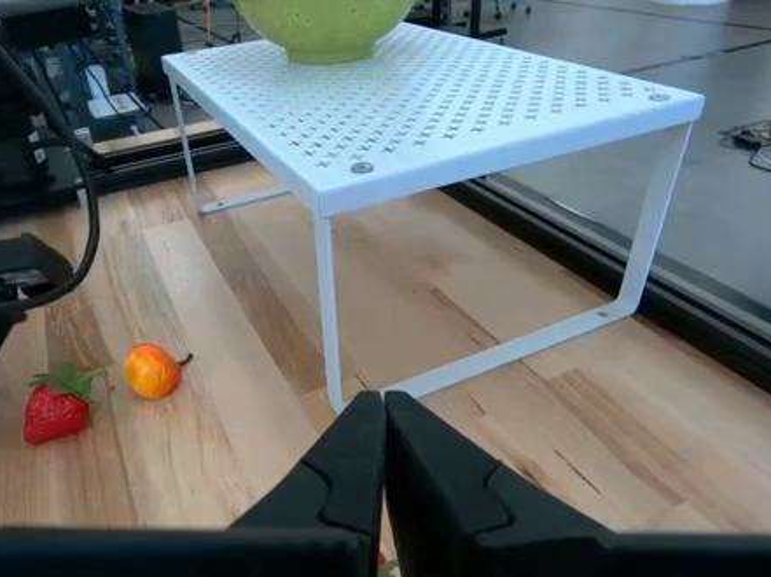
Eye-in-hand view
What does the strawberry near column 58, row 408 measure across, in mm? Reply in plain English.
The estimated width of the strawberry near column 58, row 408 is 32 millimetres.
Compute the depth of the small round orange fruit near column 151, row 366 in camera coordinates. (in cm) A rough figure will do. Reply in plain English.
The camera sees the small round orange fruit near column 151, row 366 at a depth of 33 centimetres.
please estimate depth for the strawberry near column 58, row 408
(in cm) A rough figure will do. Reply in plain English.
From where the picture was taken, the strawberry near column 58, row 408 is about 30 centimetres away.
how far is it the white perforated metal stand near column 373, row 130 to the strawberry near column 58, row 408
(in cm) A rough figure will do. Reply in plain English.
Measured in 3D, the distance from the white perforated metal stand near column 373, row 130 to the strawberry near column 58, row 408 is 22 centimetres.
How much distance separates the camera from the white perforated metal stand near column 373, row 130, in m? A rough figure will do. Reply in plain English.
The white perforated metal stand near column 373, row 130 appears at a camera distance of 0.28 metres.
